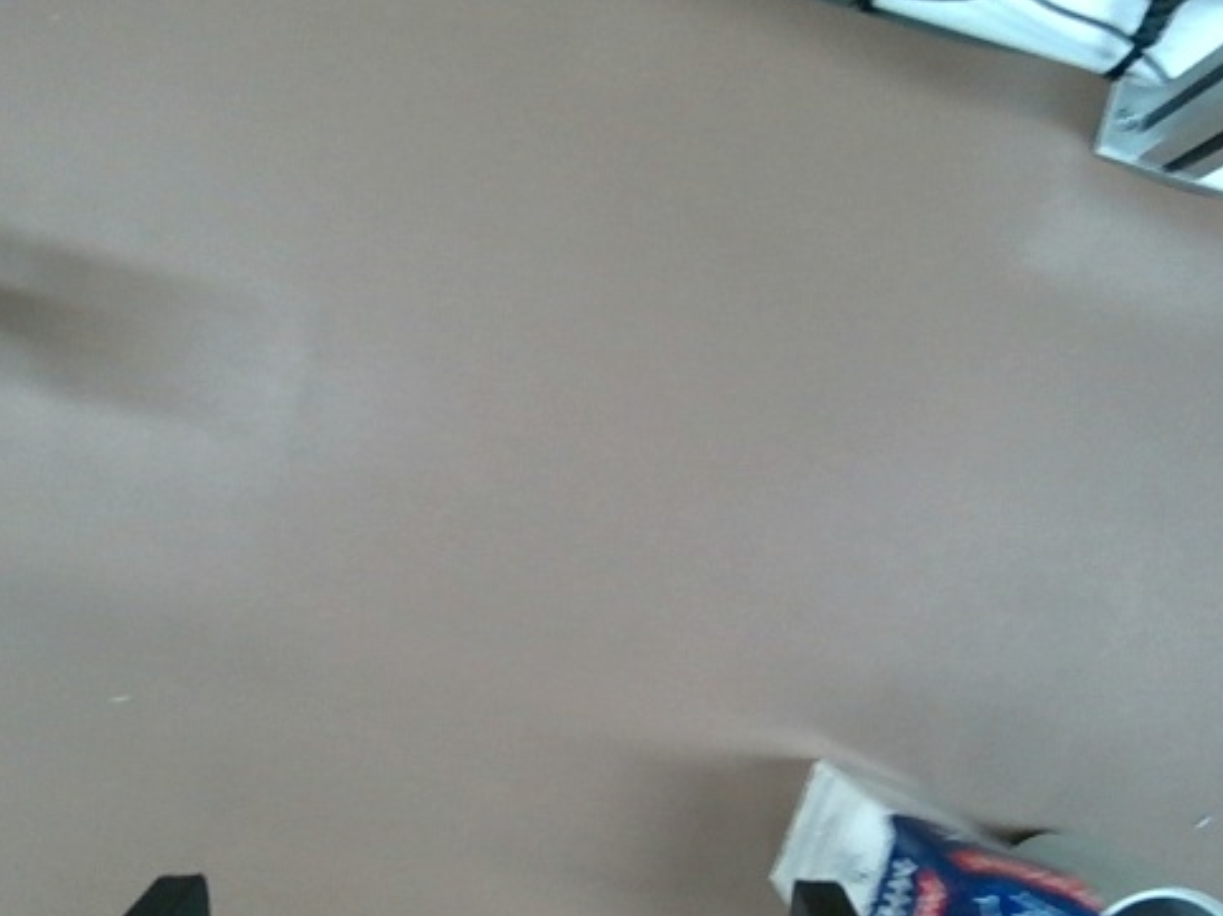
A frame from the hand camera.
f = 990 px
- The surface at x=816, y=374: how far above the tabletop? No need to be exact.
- Its height is 0 cm.
